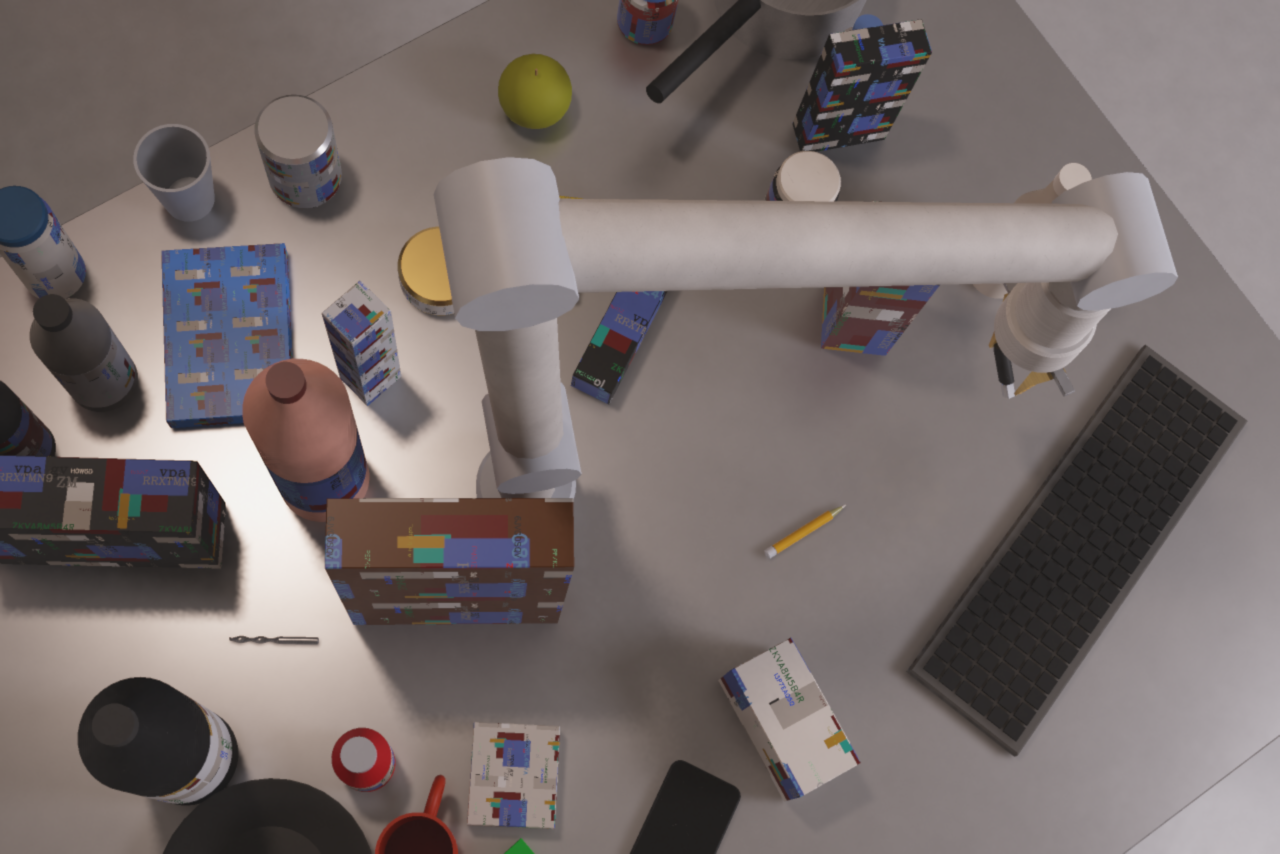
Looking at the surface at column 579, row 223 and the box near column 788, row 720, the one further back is the box near column 788, row 720.
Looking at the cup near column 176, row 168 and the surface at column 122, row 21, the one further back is the surface at column 122, row 21.
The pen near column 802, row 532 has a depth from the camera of 1.5 metres.
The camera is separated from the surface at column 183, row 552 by 1.4 metres.
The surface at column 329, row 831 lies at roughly 1.4 metres from the camera.
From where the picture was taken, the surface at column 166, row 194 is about 1.5 metres away.
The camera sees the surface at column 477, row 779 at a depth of 1.4 metres.
